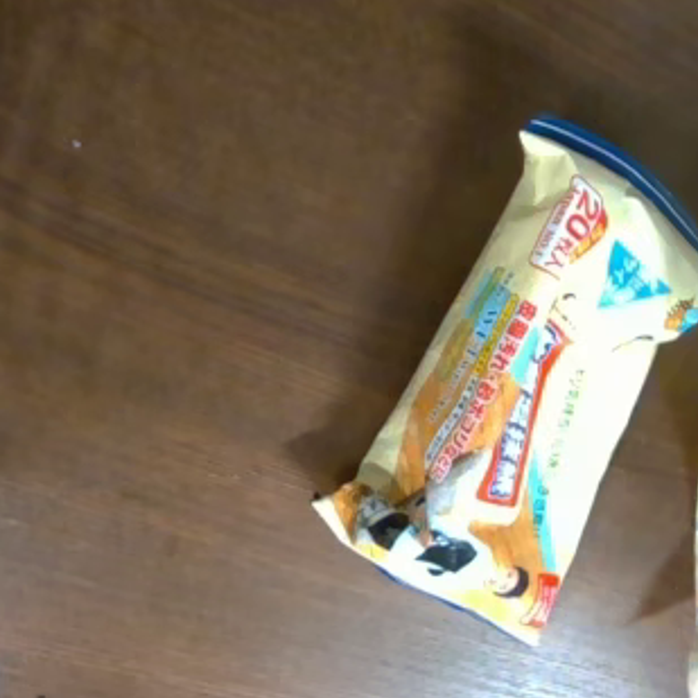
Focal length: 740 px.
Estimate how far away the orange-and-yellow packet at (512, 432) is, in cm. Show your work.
True size ≈ 19.6 cm
Opposite edges: (424, 591), (654, 178)
Size in pixels = sqrt((654 - 424)^2 + (591 - 178)^2) = 473 px
Depth = focal length * true size / size in pixels = 740 * 19.6 / 473 = 30.7 cm
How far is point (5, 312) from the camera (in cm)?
30.9
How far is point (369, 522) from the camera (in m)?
0.308
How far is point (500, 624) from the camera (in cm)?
34.0
